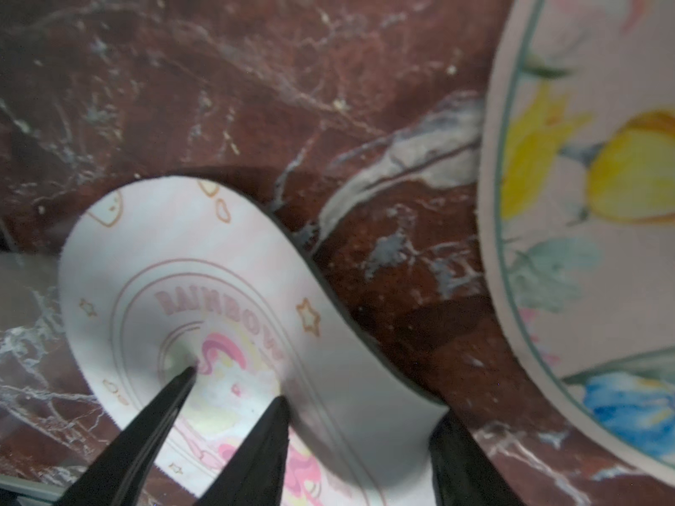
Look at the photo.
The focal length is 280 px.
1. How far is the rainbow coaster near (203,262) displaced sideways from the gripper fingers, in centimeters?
4.9 cm to the left
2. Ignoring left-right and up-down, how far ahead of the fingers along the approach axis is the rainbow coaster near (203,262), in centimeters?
1.6 cm
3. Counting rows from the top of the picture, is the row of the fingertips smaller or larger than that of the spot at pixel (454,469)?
smaller
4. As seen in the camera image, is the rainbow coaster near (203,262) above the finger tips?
yes
